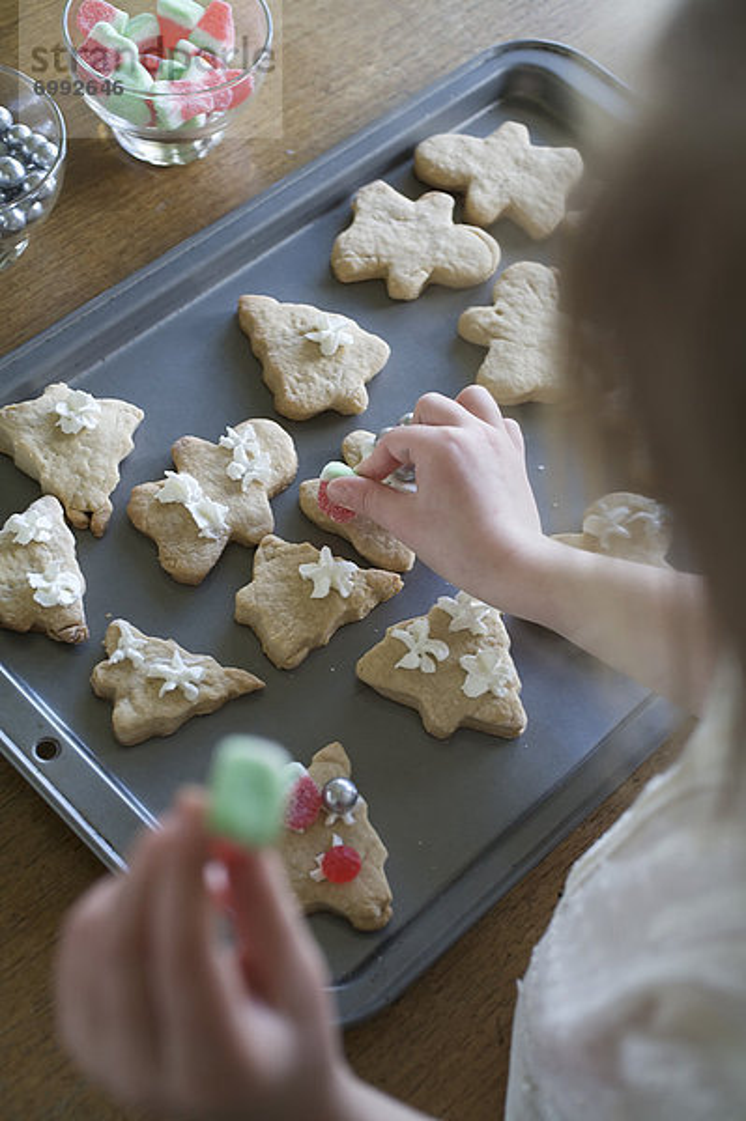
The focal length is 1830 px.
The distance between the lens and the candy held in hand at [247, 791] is 50 centimetres.
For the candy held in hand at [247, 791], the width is 2 centimetres.
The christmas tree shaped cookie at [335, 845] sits 75 centimetres from the camera.
